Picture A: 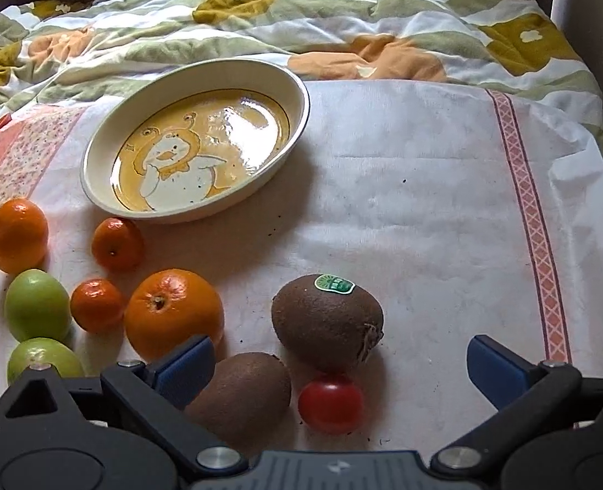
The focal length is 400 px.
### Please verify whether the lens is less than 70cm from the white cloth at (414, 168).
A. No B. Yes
B. Yes

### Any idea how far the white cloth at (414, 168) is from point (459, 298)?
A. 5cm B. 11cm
B. 11cm

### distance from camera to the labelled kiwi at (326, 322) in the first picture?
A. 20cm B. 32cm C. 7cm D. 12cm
A. 20cm

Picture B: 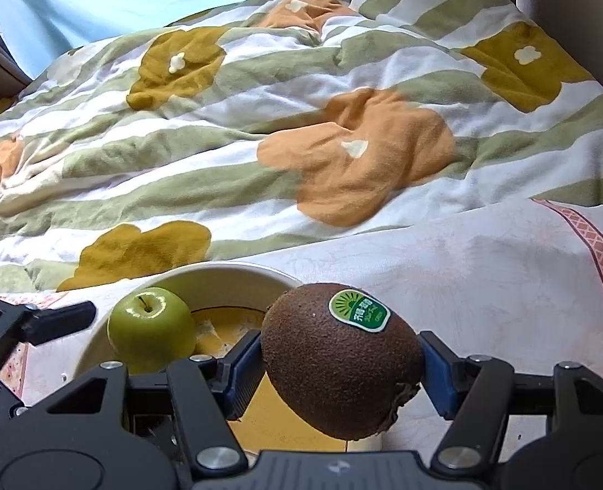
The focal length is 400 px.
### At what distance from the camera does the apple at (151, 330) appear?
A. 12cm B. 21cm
B. 21cm

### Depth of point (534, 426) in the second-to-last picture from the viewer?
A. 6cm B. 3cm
A. 6cm

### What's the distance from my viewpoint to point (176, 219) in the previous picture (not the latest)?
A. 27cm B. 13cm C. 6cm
A. 27cm

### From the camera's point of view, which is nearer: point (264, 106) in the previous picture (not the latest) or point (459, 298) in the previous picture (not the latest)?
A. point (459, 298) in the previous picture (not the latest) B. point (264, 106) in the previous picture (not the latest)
A. point (459, 298) in the previous picture (not the latest)

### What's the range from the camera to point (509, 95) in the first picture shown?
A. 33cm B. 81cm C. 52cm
A. 33cm

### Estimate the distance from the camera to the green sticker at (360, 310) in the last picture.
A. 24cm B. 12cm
B. 12cm

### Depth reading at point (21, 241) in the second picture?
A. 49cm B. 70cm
B. 70cm

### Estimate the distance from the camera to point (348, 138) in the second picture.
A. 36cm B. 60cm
B. 60cm

